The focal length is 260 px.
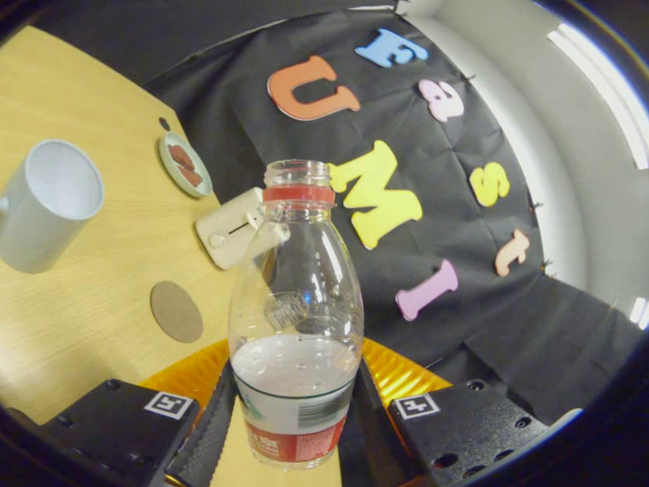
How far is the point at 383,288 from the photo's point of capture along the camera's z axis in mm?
924

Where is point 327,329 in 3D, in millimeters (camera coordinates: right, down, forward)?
(2, 38, 94)

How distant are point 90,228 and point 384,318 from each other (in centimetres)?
96.7

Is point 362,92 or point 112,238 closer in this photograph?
point 112,238

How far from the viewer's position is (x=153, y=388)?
6.8cm

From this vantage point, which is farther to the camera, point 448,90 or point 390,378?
point 448,90

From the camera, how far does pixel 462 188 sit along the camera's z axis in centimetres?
97.0

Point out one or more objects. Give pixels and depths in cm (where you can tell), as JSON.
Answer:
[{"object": "cup", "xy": [48, 205]}, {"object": "open bottle", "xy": [295, 314], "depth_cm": 9.2}]

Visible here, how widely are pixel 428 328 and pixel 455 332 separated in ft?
0.608

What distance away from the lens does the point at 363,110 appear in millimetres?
846

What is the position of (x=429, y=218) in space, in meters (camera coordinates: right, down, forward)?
(0.417, -0.110, 0.950)

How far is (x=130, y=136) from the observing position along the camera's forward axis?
1.187 ft

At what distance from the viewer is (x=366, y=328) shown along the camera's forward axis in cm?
93.7

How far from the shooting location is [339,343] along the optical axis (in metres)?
0.095

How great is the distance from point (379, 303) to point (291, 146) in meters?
0.718

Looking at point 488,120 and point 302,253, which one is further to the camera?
point 488,120

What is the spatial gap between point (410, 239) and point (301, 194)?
2.956ft

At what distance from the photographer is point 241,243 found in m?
0.451
